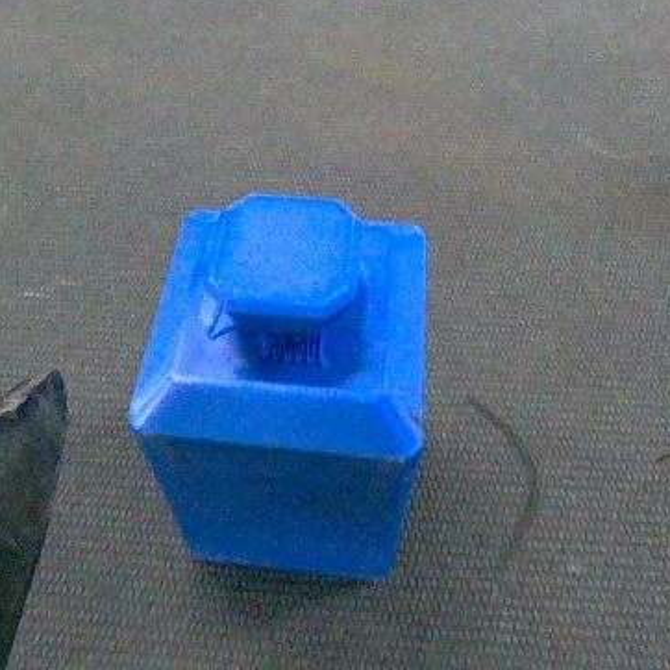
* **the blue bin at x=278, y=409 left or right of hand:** Left
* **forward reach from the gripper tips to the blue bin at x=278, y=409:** 10 mm
